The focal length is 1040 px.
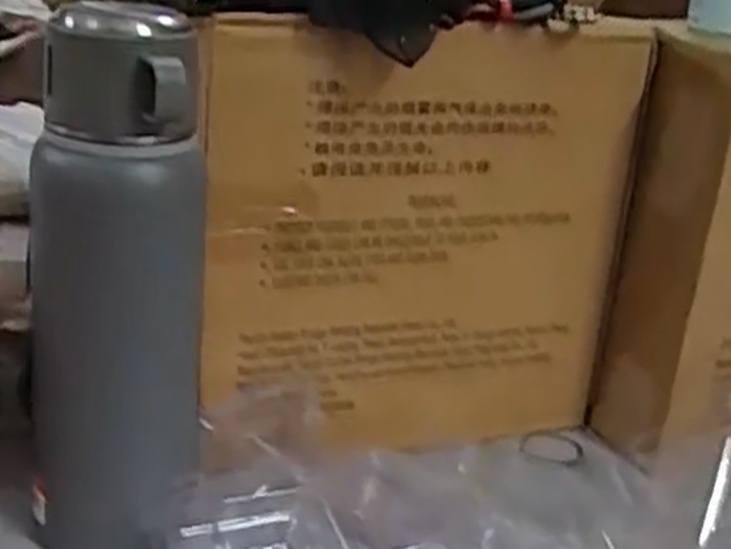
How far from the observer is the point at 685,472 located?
26.09 inches

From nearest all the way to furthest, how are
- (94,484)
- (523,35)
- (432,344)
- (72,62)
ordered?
(72,62)
(94,484)
(523,35)
(432,344)

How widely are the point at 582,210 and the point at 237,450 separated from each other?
0.864 feet

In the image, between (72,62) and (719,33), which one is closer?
(72,62)

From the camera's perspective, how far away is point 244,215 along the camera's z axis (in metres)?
0.587

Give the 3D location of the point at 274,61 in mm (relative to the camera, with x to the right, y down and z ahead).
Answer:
(-50, -117, 570)

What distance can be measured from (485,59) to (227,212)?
0.173 m

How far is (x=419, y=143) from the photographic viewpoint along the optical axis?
2.010ft

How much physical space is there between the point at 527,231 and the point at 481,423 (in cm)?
13.9

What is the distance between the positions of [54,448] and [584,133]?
14.38 inches

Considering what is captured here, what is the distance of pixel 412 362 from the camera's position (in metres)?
0.677

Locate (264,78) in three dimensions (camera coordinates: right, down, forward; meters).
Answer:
(-0.055, -0.107, 0.565)

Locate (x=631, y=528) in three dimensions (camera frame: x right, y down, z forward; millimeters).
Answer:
(152, 146, 597)

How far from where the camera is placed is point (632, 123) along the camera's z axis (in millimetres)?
654

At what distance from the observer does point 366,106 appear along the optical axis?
0.591 m

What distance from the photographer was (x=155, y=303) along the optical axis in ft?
1.630

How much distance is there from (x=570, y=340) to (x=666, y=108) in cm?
16.5

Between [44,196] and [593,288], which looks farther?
[593,288]

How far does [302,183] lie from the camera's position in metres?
0.602

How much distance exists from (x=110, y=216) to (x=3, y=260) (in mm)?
92

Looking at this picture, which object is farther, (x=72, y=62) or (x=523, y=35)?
(x=523, y=35)

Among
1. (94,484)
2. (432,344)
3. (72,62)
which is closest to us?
(72,62)

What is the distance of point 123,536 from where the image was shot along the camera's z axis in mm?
546
